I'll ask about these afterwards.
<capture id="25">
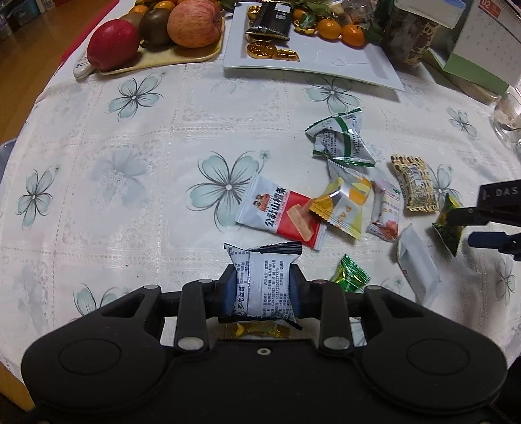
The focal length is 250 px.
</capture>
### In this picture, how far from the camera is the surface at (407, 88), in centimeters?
31.4

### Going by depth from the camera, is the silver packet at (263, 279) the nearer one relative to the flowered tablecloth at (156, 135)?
Yes.

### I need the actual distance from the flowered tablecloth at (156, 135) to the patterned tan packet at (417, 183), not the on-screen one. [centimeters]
28.9

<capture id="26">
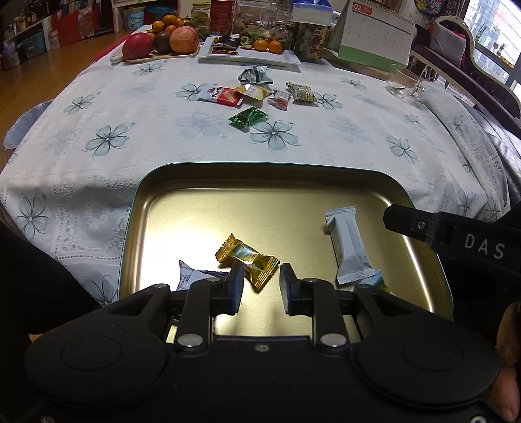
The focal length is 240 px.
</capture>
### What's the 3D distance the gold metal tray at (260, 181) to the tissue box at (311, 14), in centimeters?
50.3

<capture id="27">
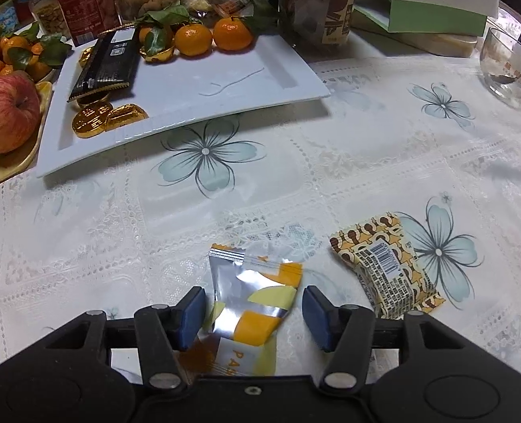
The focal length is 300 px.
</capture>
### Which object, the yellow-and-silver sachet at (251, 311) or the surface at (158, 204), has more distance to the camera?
surface at (158, 204)

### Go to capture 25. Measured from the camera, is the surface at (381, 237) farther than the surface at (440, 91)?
No.

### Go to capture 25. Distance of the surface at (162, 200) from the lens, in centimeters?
22.5

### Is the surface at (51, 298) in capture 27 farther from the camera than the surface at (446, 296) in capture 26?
No.

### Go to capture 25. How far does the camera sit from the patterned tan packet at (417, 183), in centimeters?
23.0

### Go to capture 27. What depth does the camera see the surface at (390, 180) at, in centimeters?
21.4

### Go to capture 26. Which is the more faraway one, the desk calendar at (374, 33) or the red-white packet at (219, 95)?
desk calendar

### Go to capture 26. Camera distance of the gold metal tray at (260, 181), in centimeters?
27.5

